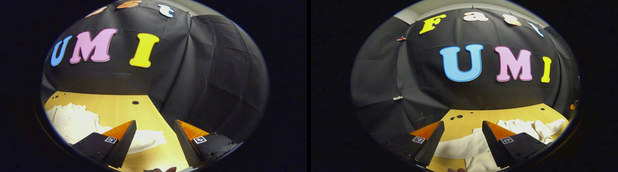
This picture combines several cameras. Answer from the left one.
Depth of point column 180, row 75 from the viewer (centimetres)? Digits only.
65.0
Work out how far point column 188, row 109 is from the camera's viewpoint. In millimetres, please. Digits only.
630
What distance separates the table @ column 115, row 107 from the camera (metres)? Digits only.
0.438
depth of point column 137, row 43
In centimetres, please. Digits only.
47.7
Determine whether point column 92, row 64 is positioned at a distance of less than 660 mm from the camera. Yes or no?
yes
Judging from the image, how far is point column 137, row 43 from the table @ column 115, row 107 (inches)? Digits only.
21.3
